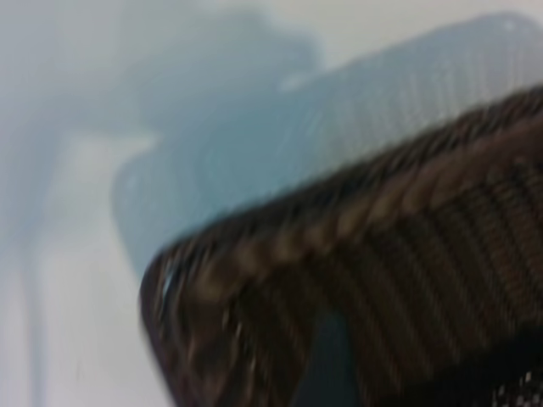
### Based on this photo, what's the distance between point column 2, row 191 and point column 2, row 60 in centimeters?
6.7 cm.

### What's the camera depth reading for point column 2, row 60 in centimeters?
22.7 cm.

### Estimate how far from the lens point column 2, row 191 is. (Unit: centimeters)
22.4 cm.

